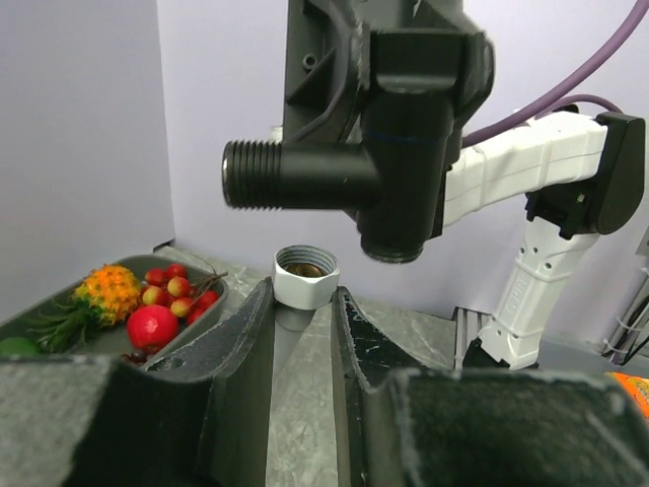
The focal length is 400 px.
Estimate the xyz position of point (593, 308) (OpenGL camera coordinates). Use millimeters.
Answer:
(536, -125, -778)

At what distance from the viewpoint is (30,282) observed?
0.69 meters

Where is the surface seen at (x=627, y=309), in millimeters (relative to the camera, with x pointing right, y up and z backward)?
(566, -119, -731)

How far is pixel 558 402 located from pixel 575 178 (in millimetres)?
402

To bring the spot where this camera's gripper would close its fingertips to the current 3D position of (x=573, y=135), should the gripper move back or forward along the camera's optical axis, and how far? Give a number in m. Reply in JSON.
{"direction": "forward", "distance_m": 0.192}

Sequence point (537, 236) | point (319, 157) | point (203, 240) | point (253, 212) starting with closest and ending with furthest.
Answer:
point (319, 157) → point (537, 236) → point (253, 212) → point (203, 240)

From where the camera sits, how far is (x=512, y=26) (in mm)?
627

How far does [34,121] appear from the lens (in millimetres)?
622

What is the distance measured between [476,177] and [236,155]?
25.3 cm

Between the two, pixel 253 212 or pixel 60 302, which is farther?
pixel 253 212

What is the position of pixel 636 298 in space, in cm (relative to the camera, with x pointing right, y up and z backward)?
(56.8, -9.6, -71.2)

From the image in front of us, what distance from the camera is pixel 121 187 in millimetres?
823

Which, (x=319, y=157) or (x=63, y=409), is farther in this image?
(x=319, y=157)

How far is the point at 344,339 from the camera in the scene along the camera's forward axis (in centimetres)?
9.5

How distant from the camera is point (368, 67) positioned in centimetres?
9.7

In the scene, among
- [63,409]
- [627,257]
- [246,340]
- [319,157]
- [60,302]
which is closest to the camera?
[63,409]

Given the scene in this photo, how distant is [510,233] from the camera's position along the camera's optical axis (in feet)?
2.49

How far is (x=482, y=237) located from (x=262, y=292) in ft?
2.38

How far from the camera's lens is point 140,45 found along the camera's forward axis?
772 millimetres

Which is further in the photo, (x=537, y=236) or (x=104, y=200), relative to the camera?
(x=104, y=200)

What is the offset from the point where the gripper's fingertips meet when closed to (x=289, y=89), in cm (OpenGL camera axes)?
(-0.8, 8.4, -1.8)

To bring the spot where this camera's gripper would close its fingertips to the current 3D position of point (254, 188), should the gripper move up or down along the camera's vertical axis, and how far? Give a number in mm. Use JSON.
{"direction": "up", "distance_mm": 34}

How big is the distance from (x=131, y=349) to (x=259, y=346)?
664 millimetres

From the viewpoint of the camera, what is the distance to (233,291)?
84.7cm

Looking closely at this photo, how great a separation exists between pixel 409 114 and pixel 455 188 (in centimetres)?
22.0

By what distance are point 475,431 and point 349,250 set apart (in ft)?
2.79

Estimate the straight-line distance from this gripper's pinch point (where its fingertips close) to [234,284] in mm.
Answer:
748
